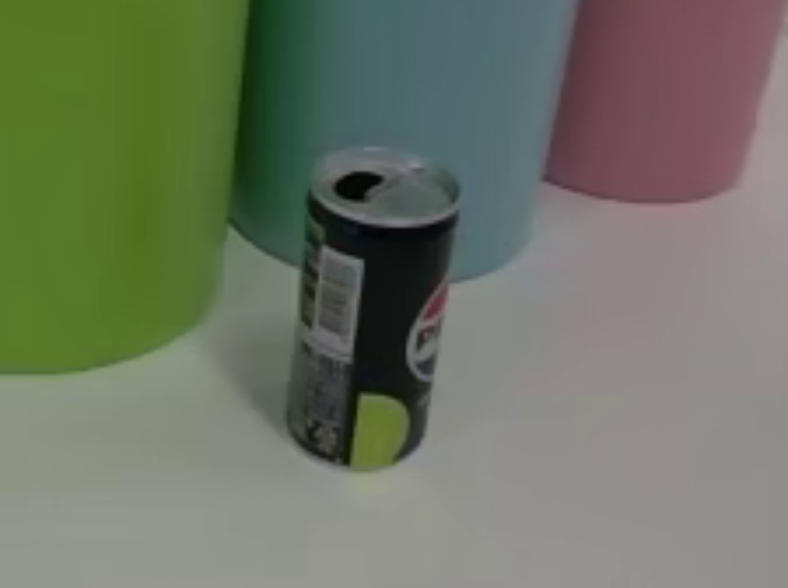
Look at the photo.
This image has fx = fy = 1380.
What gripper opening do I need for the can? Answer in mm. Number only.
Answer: 49
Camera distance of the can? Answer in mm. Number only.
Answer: 459
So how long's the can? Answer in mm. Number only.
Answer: 110
